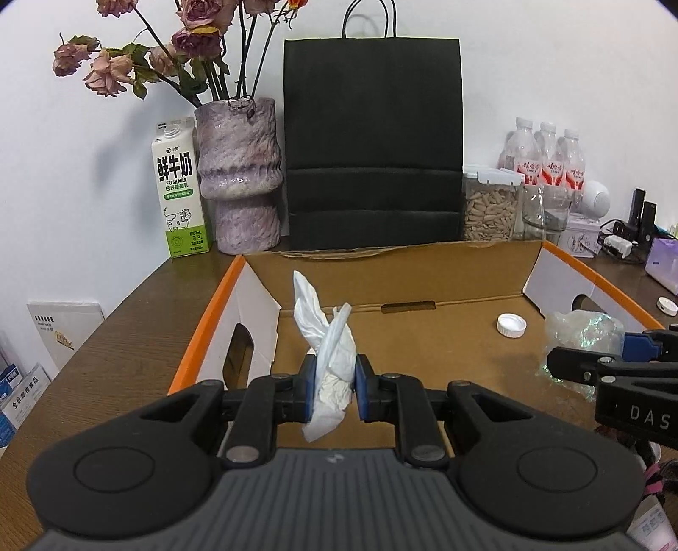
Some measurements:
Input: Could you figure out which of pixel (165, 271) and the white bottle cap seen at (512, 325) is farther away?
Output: pixel (165, 271)
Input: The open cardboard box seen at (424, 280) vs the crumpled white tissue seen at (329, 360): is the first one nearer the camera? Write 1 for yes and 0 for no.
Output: 0
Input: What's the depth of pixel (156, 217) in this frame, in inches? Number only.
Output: 22.7
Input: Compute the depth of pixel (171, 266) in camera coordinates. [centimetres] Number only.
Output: 46.7
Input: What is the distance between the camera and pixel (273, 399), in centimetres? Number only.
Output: 8.5
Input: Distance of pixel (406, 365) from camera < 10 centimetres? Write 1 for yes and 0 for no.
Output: 0
